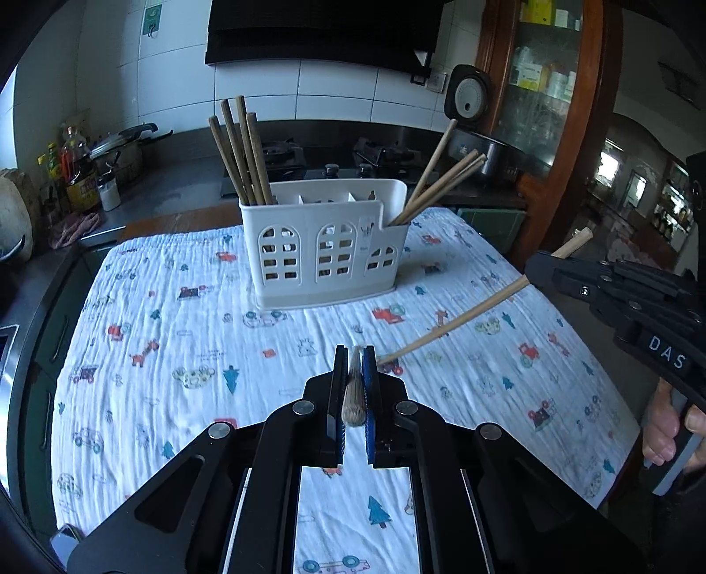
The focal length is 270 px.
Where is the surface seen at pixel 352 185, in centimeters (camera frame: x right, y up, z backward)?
(-0.4, 12.1, -31.7)

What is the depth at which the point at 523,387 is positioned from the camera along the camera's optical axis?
274 millimetres

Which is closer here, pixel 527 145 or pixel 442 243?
pixel 442 243

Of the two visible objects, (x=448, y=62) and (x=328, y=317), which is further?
(x=448, y=62)

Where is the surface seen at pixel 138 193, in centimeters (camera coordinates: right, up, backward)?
(-66.2, 27.9, -59.7)

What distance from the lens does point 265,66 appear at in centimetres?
73.0

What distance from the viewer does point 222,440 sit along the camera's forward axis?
0.061 m

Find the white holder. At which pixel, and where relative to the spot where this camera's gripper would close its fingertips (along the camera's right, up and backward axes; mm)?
(326, 247), offset (-32, 76, -165)

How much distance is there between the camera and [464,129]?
92.6cm

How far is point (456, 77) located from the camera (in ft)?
2.691

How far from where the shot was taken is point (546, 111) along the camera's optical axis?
76.4cm

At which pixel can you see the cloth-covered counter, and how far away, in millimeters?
[176,345], 268 millimeters

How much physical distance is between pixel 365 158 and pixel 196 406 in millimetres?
930

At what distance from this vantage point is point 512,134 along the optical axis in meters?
0.977

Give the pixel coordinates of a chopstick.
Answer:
(354, 398)

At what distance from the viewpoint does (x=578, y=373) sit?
0.291 meters

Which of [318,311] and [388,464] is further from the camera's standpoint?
[318,311]

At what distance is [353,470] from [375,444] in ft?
0.574

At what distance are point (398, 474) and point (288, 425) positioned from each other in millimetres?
189

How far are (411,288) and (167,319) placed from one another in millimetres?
344
